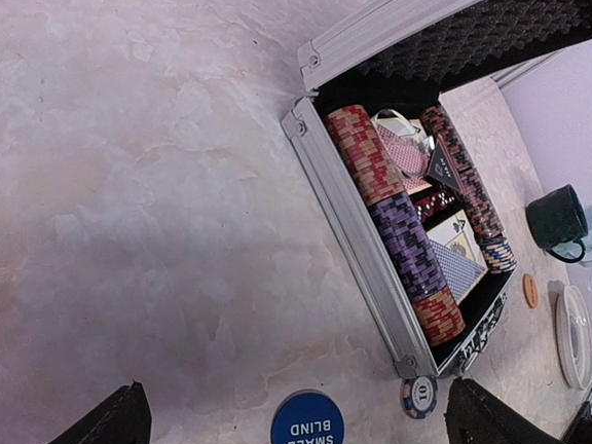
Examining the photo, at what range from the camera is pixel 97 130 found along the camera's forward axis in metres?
0.175

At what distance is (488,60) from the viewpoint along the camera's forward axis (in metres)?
0.297

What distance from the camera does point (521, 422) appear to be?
0.063 m

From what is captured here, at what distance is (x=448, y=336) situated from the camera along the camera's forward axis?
0.712ft

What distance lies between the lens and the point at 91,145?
171mm

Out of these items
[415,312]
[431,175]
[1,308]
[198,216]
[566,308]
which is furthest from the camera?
[566,308]

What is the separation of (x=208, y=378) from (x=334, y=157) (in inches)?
5.89

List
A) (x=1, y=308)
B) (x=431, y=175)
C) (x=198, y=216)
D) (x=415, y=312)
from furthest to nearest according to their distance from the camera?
1. (x=431, y=175)
2. (x=415, y=312)
3. (x=198, y=216)
4. (x=1, y=308)

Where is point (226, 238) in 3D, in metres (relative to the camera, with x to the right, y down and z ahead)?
(-0.038, 0.009, 0.199)

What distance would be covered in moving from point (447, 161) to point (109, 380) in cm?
31.3

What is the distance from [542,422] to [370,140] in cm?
43.7

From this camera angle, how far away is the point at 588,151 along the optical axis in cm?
59.3

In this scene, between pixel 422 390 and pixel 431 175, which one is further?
pixel 431 175

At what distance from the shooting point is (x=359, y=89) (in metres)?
0.257

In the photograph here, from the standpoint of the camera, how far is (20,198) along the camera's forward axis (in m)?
0.140

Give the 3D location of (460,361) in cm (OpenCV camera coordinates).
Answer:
(13.1, 11.0, 25.3)

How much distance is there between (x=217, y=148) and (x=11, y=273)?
138 millimetres

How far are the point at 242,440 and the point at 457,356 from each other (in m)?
0.182

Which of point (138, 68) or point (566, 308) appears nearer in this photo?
point (138, 68)

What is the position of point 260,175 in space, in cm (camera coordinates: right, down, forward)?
(-2.2, -3.0, 22.9)

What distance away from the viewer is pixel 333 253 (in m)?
0.239

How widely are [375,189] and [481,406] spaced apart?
171 millimetres

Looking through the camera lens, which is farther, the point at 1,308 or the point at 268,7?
the point at 268,7
